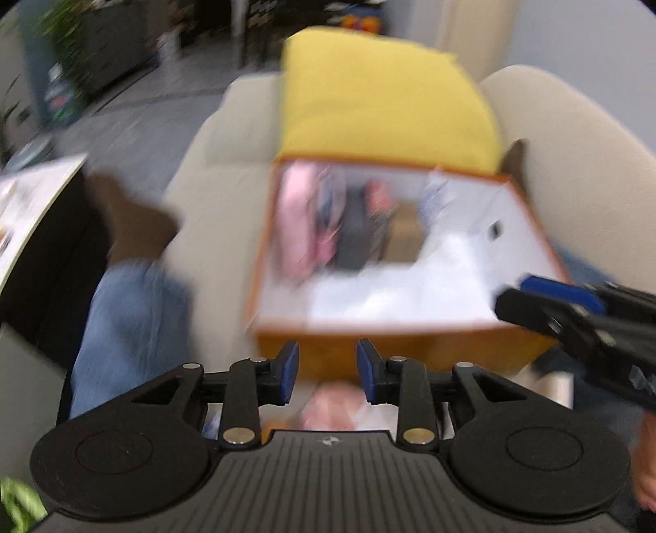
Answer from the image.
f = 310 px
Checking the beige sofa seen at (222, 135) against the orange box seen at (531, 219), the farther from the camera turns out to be the beige sofa.
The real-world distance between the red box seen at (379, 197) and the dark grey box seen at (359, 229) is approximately 4.5 cm.
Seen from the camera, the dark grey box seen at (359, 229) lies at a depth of 28.7 cm.
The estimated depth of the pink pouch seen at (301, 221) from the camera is 26.1 cm.
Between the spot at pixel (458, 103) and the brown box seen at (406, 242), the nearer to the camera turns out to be the brown box seen at (406, 242).
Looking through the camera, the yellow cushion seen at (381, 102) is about 38.6 cm away.
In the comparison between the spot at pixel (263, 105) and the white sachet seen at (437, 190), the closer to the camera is the white sachet seen at (437, 190).
